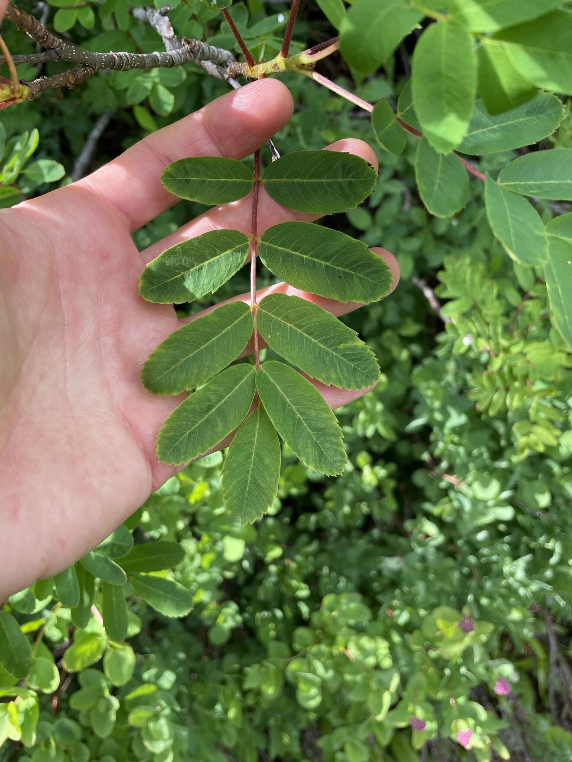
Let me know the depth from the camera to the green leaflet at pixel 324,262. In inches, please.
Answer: 9.1
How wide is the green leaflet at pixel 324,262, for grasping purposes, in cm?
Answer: 2.2
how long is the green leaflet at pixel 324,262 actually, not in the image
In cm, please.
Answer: 4.5
